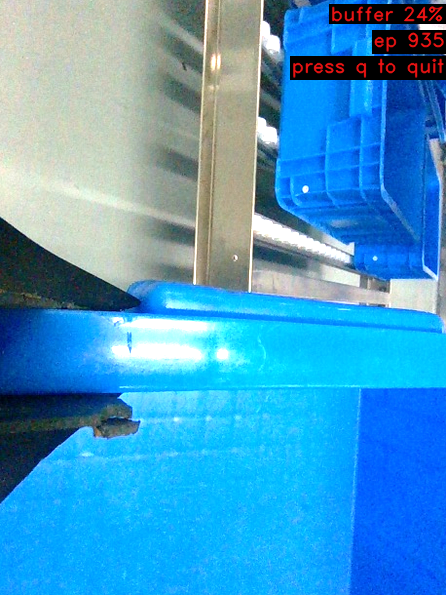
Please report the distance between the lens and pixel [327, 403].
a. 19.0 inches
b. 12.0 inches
b.
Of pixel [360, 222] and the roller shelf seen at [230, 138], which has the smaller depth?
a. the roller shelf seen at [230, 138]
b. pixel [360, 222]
a.
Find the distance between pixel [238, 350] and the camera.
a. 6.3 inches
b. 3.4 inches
b.
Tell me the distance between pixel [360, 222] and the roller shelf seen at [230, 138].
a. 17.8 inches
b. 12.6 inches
b.
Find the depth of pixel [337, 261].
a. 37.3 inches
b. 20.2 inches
a.
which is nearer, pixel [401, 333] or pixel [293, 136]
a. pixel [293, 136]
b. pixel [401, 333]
b.
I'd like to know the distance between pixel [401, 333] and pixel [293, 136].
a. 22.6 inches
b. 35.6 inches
a.
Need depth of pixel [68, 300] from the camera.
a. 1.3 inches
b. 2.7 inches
b.
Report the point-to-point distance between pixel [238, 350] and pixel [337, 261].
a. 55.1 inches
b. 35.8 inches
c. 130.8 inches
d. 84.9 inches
b.
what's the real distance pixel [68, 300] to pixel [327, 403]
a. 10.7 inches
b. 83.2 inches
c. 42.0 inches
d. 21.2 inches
a.
